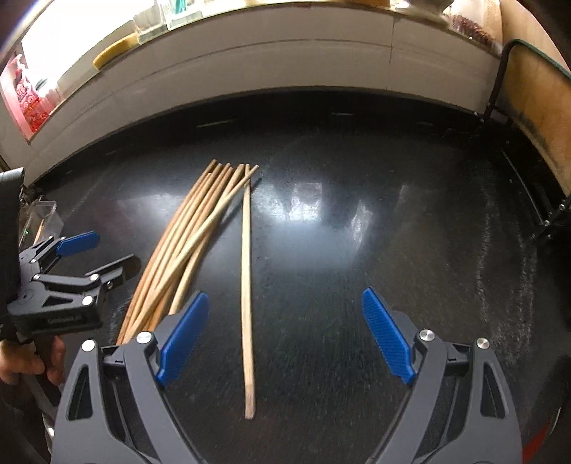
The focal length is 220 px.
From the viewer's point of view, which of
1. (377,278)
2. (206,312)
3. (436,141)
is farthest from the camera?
(436,141)

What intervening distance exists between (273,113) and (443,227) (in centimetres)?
26.7

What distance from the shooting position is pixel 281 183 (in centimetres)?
21.5

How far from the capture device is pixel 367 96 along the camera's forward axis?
252 millimetres

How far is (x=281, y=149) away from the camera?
243mm

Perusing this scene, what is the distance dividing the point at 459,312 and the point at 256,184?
226 millimetres

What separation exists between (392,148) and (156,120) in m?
0.36

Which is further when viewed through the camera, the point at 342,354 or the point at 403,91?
the point at 403,91

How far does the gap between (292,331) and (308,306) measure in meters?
0.02

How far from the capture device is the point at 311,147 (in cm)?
24.0

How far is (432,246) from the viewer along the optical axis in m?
0.17

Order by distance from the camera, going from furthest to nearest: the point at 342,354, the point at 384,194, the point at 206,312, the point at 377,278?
1. the point at 384,194
2. the point at 377,278
3. the point at 342,354
4. the point at 206,312

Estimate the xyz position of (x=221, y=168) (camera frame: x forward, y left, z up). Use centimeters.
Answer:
(23.5, 7.6, 7.4)

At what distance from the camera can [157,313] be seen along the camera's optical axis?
0.15 m

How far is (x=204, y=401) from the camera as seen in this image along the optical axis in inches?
4.66

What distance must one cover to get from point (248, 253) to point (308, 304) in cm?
6.2

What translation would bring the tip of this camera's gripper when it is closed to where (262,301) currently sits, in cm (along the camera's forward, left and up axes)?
(2.8, 2.0, -1.4)

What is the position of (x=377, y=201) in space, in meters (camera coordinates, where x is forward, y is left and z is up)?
(0.194, -0.086, 0.031)

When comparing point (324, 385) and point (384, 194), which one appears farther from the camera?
point (384, 194)

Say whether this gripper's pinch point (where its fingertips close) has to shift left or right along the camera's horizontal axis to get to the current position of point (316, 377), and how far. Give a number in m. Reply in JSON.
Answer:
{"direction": "right", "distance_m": 0.019}

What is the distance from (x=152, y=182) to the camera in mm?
242

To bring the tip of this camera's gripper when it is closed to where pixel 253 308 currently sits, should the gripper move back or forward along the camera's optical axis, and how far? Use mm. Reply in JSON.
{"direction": "forward", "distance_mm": 26}

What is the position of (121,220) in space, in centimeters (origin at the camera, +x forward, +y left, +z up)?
(21.5, 20.6, 1.6)

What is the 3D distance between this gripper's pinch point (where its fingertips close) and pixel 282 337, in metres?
0.04

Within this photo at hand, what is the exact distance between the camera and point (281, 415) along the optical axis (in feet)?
0.37

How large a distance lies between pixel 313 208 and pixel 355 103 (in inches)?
7.58

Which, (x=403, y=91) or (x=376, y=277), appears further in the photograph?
(x=403, y=91)
